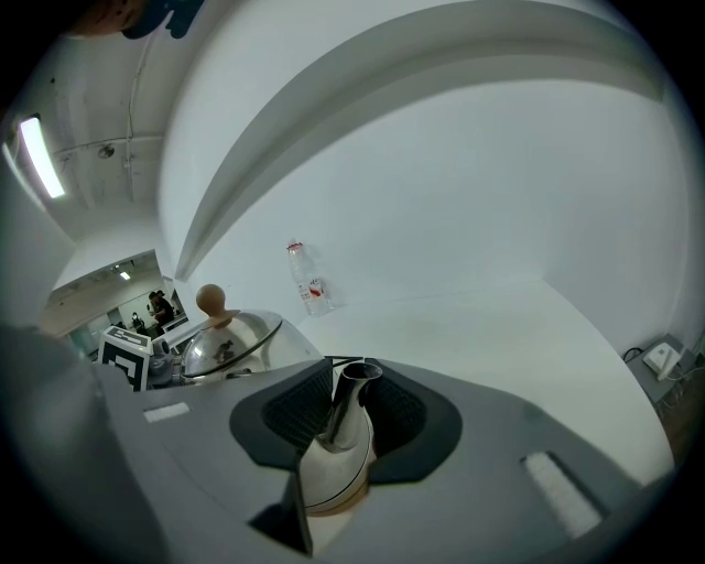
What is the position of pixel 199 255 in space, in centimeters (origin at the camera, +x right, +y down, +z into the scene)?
(-147.2, -24.3, 126.3)

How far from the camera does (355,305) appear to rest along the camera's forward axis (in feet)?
2.023

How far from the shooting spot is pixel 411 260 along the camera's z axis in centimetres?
47.7

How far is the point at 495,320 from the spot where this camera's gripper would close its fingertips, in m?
0.404

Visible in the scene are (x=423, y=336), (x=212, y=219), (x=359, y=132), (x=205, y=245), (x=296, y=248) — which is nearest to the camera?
(x=423, y=336)

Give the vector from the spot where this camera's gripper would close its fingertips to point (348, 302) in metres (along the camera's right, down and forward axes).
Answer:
(-0.010, 0.033, 0.533)

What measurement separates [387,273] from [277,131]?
0.646 m

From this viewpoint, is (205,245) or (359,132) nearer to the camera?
(359,132)

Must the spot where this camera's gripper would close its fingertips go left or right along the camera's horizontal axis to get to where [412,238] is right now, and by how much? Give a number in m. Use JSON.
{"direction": "right", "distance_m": 0.177}

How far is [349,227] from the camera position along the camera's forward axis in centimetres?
52.6

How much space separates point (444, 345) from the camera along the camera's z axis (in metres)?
0.312

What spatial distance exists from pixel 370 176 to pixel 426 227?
0.218 m

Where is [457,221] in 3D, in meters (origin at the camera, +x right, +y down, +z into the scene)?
(0.275, -0.153, 0.383)

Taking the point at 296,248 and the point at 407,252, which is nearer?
the point at 407,252

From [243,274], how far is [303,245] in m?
0.584

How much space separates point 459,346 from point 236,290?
132.7 centimetres

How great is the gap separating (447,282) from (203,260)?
6.176ft

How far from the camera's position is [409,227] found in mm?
446

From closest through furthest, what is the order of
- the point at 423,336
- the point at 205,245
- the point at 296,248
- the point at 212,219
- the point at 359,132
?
the point at 423,336 < the point at 359,132 < the point at 296,248 < the point at 212,219 < the point at 205,245

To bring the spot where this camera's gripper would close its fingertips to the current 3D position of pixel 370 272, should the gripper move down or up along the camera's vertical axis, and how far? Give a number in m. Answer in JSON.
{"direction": "up", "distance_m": 0.078}

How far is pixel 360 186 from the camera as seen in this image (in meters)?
0.462

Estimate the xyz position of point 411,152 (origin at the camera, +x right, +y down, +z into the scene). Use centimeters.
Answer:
(15.5, -34.0, 36.6)

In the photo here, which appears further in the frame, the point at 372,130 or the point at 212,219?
the point at 212,219

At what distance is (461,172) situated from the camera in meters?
0.333

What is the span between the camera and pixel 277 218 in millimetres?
652

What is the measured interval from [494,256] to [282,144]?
2.653 ft

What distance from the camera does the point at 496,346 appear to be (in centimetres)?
25.6
